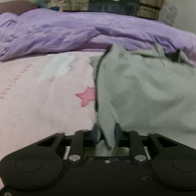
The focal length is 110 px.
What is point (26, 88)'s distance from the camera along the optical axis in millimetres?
241

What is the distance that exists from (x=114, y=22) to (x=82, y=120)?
20.78 inches

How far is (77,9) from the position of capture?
162.1cm

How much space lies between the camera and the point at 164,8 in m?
1.464

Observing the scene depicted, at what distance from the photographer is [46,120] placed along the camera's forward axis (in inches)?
7.38

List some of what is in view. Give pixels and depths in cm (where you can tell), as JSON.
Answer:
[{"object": "pink bed sheet", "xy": [30, 98], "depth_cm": 22.1}, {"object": "large pale grey-green garment", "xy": [158, 93]}, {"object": "rumpled purple duvet", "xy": [75, 33], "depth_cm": 37.3}]

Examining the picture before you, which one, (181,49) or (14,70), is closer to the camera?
(14,70)

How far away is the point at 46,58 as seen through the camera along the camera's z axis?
33.4 cm

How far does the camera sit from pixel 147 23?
0.500m

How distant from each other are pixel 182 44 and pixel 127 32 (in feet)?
0.850

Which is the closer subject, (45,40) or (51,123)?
(51,123)

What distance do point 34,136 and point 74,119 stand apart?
79mm

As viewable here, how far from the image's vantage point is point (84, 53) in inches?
13.82

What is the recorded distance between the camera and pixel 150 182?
37 millimetres

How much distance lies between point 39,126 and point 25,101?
8.0cm

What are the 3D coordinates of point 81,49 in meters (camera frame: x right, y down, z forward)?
(-0.060, -0.172, 0.375)

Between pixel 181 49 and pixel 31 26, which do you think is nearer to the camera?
pixel 181 49

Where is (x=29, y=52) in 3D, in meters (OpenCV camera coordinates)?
(-0.259, -0.168, 0.343)
